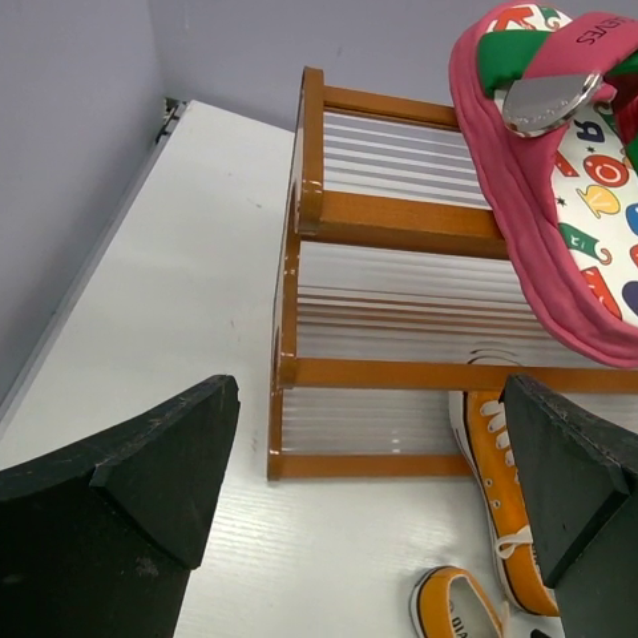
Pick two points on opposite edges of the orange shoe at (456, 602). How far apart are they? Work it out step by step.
Real span: about 6.7 cm
Endpoints: (411, 602), (489, 602)
Span in the image = 489 - 411 = 78 px
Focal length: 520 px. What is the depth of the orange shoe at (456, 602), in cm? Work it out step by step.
Distance = focal length * real span / span in the image = 520 * 6.7 / 78 = 44.7 cm
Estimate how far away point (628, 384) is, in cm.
44.0
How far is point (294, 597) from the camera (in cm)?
44.5
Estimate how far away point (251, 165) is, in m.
0.641
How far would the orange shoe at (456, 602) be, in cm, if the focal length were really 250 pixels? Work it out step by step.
Distance = focal length * real span / span in the image = 250 * 6.7 / 78 = 21.5 cm
